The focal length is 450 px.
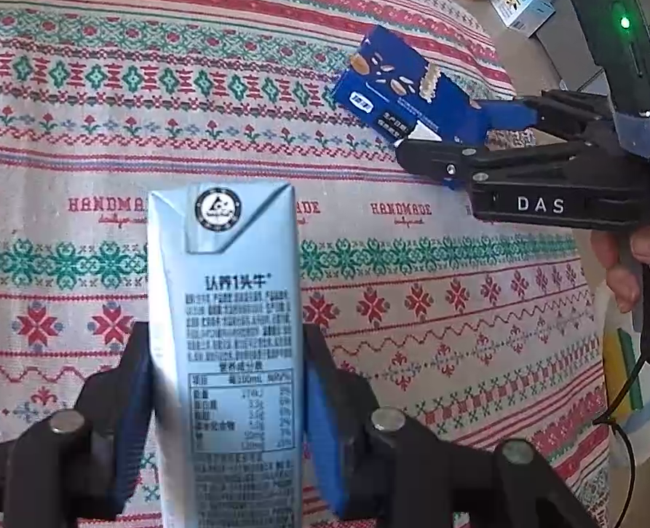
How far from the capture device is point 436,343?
21.4 centimetres

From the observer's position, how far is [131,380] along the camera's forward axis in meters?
0.08

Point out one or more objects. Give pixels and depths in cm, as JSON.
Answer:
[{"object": "milk carton", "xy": [227, 386], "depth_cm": 9.6}]

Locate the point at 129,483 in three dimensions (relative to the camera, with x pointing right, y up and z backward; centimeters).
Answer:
(-3.3, -4.1, -6.9)

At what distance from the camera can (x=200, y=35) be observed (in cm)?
20.6

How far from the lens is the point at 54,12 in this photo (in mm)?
166

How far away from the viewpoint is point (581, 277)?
0.31 meters

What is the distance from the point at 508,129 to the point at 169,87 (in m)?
0.20

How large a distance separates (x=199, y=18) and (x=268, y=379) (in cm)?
20.0

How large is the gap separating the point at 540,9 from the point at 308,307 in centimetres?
143.1

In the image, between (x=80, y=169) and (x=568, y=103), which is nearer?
(x=80, y=169)

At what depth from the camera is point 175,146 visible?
18.0 cm

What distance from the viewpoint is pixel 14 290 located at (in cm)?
12.9

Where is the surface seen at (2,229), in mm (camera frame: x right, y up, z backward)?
(-115, 11, -131)

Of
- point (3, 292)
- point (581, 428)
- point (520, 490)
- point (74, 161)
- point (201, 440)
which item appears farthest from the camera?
point (581, 428)

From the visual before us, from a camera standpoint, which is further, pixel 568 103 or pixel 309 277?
pixel 568 103

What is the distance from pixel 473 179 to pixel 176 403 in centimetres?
14.4

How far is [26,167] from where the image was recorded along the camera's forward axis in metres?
0.14
